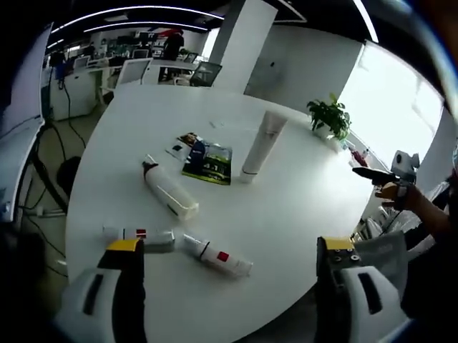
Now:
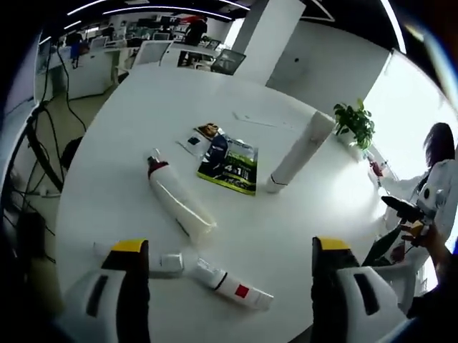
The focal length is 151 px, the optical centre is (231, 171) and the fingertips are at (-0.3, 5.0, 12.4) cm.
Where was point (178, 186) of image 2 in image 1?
[168, 181]
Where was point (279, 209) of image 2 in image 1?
[252, 194]
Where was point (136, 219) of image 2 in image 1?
[135, 209]
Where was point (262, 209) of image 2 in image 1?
[237, 195]
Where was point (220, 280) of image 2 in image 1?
[204, 246]
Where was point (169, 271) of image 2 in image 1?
[163, 243]
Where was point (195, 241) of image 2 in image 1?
[182, 218]
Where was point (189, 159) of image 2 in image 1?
[174, 162]
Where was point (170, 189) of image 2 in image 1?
[162, 183]
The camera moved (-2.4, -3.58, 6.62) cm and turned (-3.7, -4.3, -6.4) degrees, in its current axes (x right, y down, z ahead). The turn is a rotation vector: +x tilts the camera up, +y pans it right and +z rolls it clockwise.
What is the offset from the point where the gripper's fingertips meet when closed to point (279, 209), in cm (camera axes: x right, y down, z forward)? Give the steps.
Same point in image 1: (252, 194)
Lens distortion: too large to triangulate
Depth by eye ≈ 28.5 cm
Right of the camera ≈ 9.5 cm
Down from the camera ≈ 7.7 cm
Offset = (right, down, depth) − fingertips = (9.5, 7.7, 28.5) − (-0.3, 5.0, 12.4) = (9.8, 2.7, 16.1) cm
Would closing now pinch that exact spot? no
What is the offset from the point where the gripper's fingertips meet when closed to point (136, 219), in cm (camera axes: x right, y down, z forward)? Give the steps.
Same point in image 1: (135, 209)
Lens distortion: too large to triangulate
Depth by eye ≈ 18.1 cm
Right of the camera ≈ -14.0 cm
Down from the camera ≈ 7.1 cm
Offset = (right, down, depth) − fingertips = (-14.0, 7.1, 18.1) − (-0.3, 5.0, 12.4) = (-13.7, 2.1, 5.7) cm
Would closing now pinch that exact spot? no
